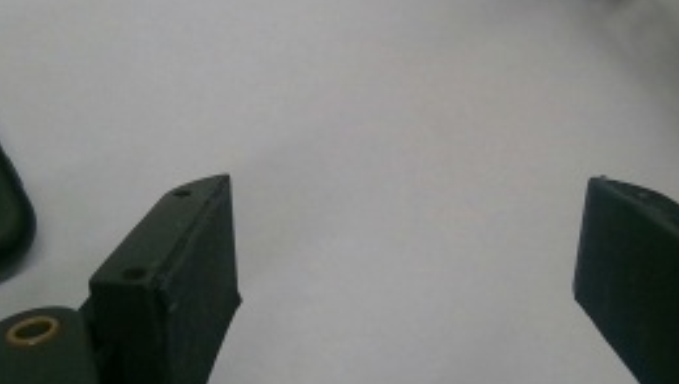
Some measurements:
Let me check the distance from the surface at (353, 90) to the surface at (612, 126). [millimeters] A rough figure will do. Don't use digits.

One hundred fifty-six millimetres

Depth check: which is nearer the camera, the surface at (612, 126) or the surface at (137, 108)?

The surface at (137, 108)

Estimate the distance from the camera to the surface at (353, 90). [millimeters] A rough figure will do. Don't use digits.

Two hundred twenty-two millimetres

